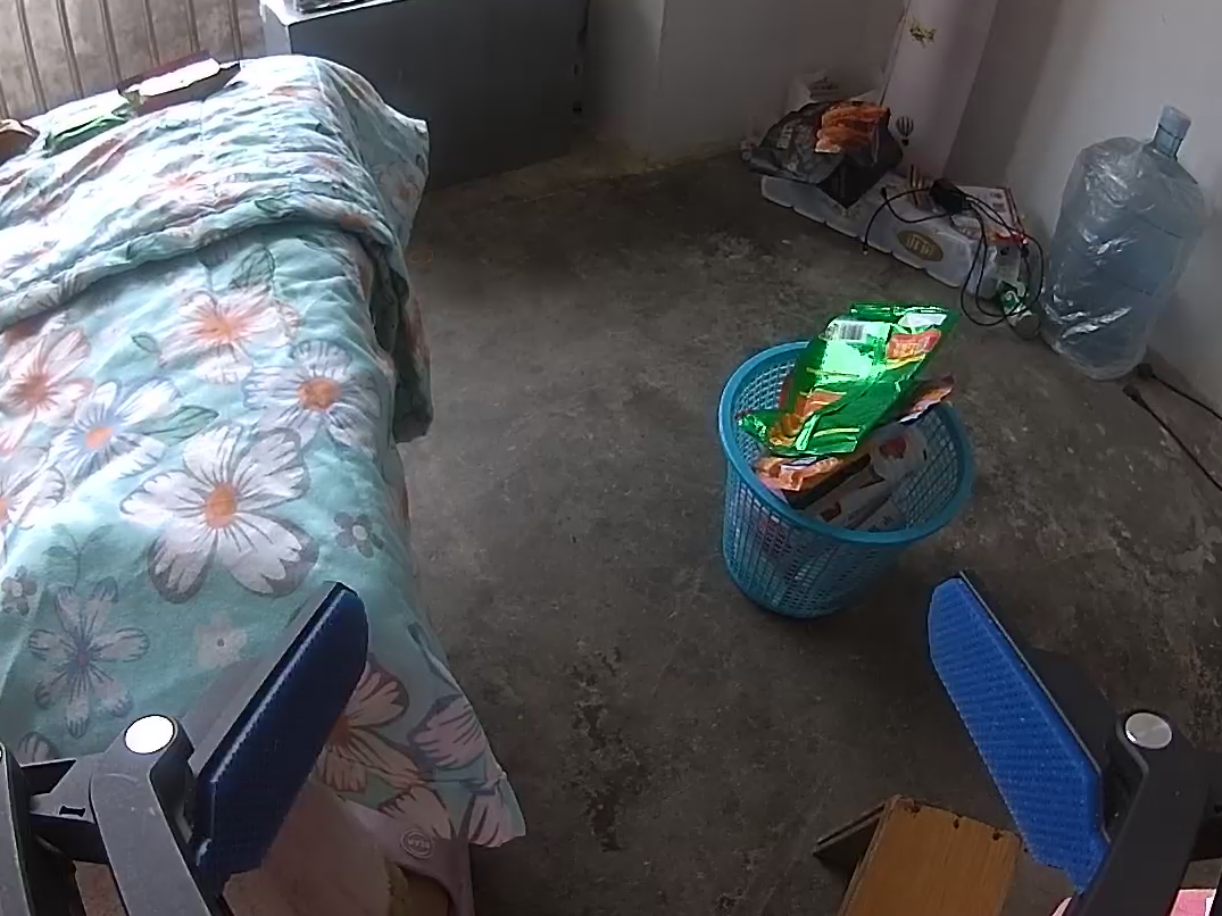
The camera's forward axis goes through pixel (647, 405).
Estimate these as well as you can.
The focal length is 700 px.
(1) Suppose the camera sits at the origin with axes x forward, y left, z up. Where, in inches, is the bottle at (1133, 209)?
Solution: (35.4, -31.3, 11.8)
